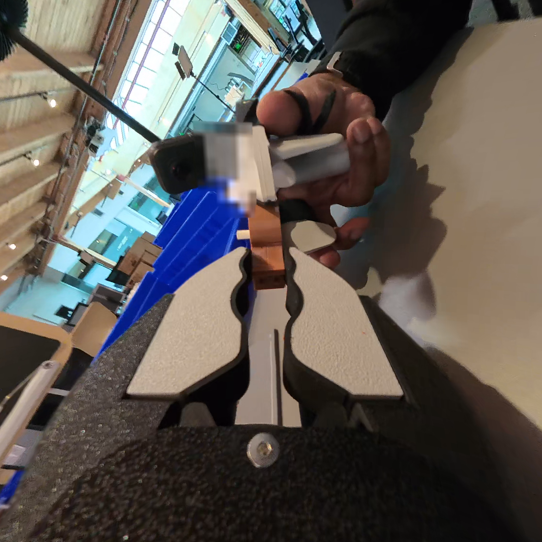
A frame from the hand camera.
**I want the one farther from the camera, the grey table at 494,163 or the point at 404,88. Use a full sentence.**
From the camera's viewpoint, the farther of the grey table at 494,163 and the point at 404,88 is the point at 404,88.

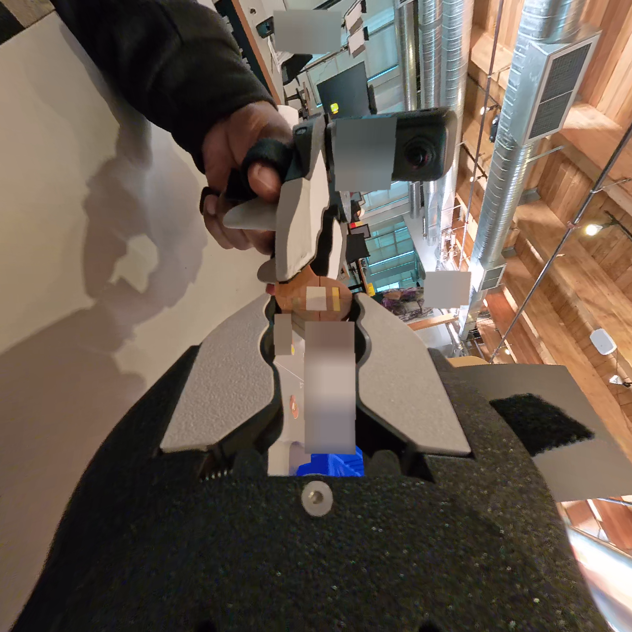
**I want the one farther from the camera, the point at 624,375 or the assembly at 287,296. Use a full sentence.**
From the camera's viewpoint, the farther of the point at 624,375 and the assembly at 287,296 is the point at 624,375.

